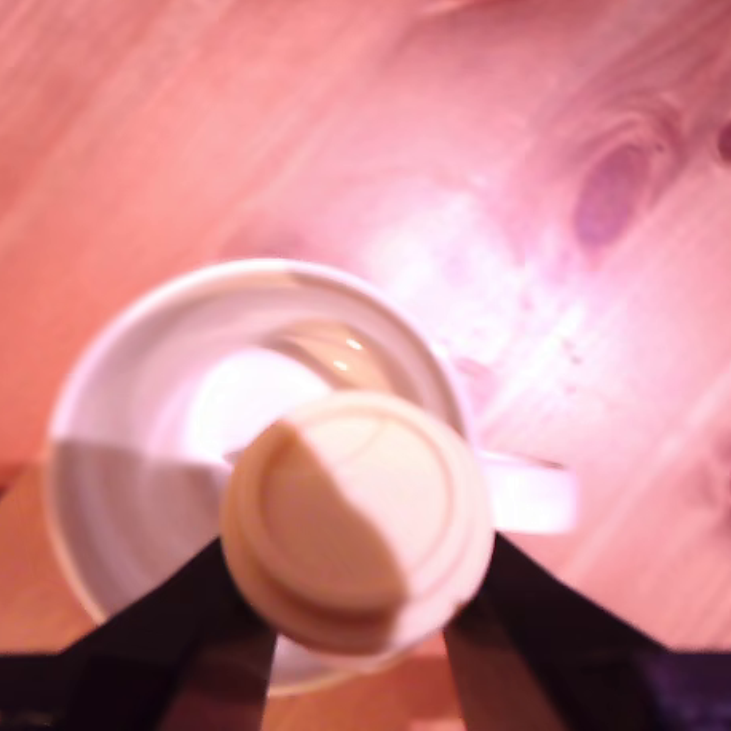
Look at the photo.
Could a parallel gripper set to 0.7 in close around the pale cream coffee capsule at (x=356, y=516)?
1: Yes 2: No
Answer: 2
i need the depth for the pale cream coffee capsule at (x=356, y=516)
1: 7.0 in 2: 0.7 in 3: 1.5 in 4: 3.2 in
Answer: 4
